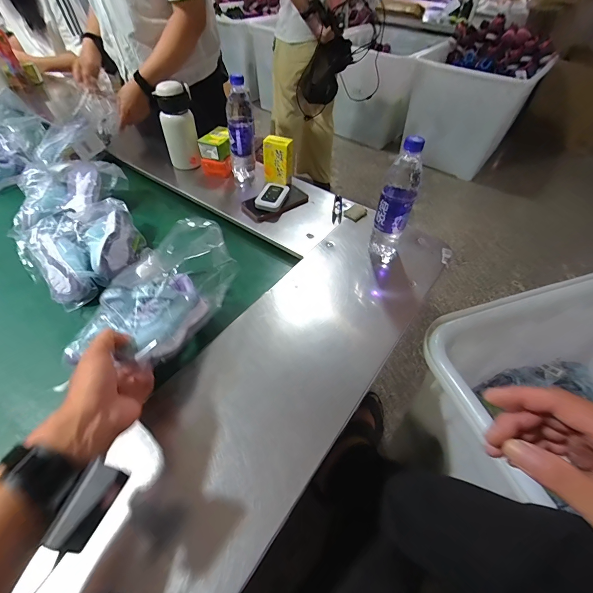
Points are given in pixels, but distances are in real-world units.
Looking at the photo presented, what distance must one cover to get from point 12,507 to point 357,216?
703 millimetres

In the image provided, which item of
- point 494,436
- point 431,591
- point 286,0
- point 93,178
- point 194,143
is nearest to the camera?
point 494,436

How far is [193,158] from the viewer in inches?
32.75

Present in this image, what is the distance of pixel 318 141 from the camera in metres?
1.83

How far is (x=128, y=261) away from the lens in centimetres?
63.9

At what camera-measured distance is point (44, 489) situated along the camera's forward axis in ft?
0.82

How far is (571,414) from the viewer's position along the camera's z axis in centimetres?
22.2

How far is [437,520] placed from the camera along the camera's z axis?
432 mm

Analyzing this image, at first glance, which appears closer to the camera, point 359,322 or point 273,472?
point 273,472

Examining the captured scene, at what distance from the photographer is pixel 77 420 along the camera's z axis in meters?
0.29

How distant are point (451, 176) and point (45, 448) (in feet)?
8.71

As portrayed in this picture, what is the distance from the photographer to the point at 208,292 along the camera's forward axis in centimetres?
52.6

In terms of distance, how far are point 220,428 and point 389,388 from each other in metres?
0.96

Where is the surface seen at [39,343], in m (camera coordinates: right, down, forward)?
(-0.426, 0.078, 0.520)

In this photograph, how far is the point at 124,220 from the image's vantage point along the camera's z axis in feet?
2.17

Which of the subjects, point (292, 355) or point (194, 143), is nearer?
point (292, 355)

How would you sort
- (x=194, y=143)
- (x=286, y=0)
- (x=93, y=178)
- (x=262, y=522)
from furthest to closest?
1. (x=286, y=0)
2. (x=194, y=143)
3. (x=93, y=178)
4. (x=262, y=522)

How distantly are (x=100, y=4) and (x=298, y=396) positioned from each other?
1.05m

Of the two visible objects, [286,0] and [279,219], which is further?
[286,0]

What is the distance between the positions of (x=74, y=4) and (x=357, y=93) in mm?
1801

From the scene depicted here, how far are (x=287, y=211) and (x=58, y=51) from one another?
1.47 m

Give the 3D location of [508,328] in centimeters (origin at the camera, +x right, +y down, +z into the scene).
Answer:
(49.2, 7.4, 72.6)

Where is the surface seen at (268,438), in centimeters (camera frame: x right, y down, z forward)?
(-3.7, 18.6, 41.2)
